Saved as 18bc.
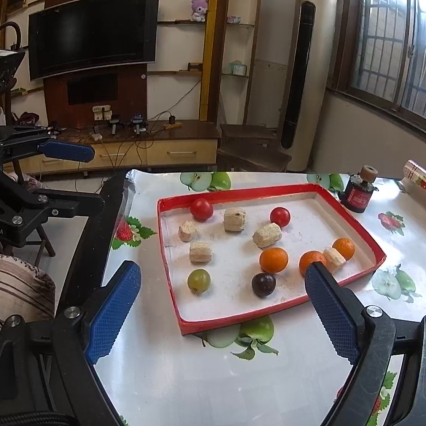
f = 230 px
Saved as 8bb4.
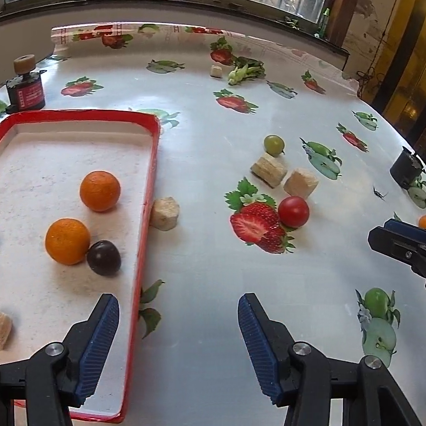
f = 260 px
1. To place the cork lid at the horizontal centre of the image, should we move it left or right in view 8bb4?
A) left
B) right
B
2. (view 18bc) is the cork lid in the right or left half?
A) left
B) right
B
